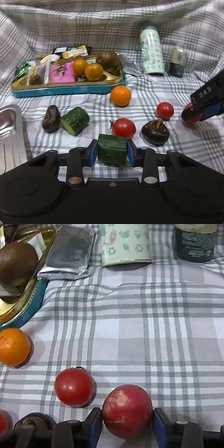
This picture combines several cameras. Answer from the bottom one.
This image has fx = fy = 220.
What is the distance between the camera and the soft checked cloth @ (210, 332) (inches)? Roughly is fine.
Roughly 8 inches from the viewpoint.
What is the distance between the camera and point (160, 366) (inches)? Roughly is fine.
Roughly 7 inches from the viewpoint.
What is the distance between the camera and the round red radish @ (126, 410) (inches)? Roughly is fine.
Roughly 5 inches from the viewpoint.
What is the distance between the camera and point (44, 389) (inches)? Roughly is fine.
Roughly 8 inches from the viewpoint.
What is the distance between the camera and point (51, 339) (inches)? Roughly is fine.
Roughly 9 inches from the viewpoint.
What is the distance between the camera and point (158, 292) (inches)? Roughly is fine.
Roughly 9 inches from the viewpoint.
